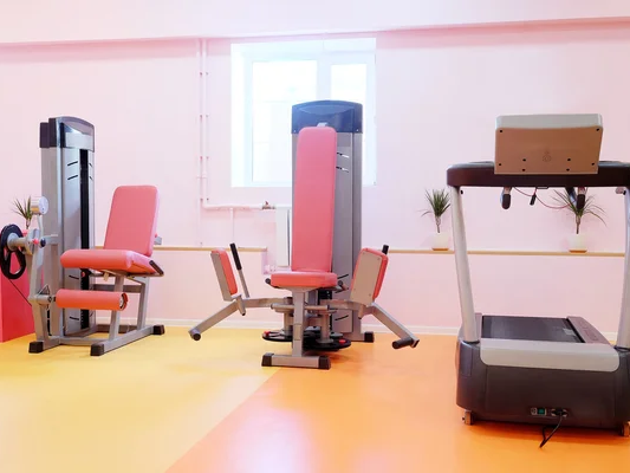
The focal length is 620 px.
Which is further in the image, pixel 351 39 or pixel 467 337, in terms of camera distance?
pixel 351 39

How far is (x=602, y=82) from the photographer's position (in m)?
4.93

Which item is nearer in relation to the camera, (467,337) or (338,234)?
(467,337)

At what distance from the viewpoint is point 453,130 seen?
5135 mm

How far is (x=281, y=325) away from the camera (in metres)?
5.14

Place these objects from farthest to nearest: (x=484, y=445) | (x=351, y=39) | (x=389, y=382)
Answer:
1. (x=351, y=39)
2. (x=389, y=382)
3. (x=484, y=445)

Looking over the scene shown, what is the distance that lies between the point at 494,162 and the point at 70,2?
4.58m

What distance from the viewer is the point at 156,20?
5422mm

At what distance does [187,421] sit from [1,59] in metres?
4.60

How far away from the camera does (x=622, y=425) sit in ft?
8.31

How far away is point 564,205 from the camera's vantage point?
4.96 m

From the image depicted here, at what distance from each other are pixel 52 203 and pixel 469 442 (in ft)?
10.9

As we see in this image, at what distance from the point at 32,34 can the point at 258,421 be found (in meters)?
4.53

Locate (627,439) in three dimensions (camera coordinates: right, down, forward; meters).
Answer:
(1.26, 0.82, 2.50)

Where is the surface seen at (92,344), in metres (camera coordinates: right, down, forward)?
(-1.48, 0.72, 4.15)

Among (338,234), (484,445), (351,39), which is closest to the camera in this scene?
(484,445)

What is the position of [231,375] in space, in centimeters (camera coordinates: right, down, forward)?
(-48, 79, 355)

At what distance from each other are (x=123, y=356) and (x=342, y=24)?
3.16 meters

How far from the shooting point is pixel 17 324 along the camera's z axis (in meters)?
4.71

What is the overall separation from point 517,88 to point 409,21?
1.03 metres

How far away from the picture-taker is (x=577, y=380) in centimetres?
249

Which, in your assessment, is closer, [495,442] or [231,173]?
[495,442]

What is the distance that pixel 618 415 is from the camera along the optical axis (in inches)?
96.8
